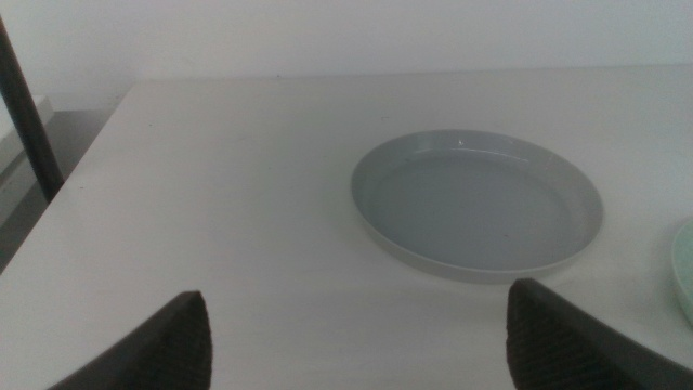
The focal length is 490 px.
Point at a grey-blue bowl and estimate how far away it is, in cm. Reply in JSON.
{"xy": [476, 203], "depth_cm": 38.3}
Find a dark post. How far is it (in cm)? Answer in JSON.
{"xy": [27, 108], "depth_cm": 37.5}
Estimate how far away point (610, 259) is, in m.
0.33
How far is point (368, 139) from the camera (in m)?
0.47
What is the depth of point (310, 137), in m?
0.48
